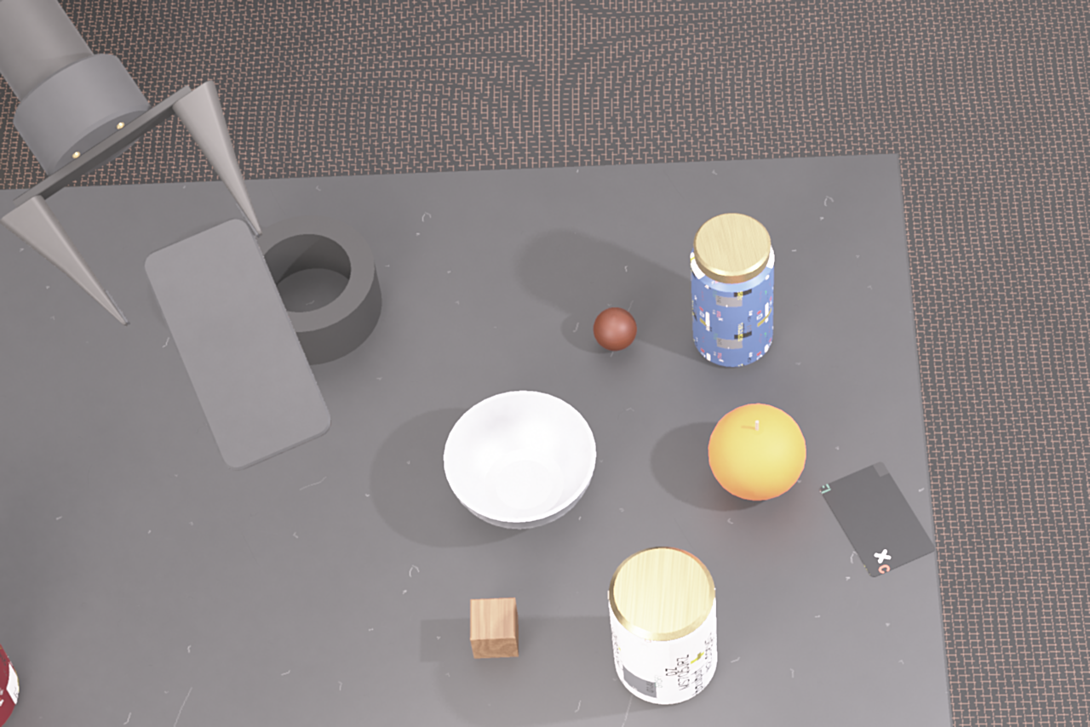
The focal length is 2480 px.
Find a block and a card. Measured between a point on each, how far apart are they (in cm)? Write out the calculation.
Block: pixel (494, 627), depth ≈ 180.3 cm
Card: pixel (877, 519), depth ≈ 186.6 cm
Gap in the image plane ≈ 29.6 cm
Depth gap = 186.6 - 180.3 = 6.3 cm
Total distance = sqrt(gap in the image plane^2 + depth gap^2) = sqrt(29.6^2 + 6.3^2) = 30.3 cm
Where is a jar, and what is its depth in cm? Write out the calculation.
Pixel: (732, 289)
Edges: (691, 289), (772, 289)
Apparent size = 772 - 691 = 81 px
True size ≈ 6.1 cm
Distance from the camera = focal length * true size / apparent size = 2480 * 6.1 / 81 = 186.8 cm
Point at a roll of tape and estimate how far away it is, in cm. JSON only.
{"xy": [336, 254], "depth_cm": 200.2}
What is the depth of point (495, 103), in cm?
327.6
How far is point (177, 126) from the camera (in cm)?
329.2
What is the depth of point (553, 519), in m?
1.850
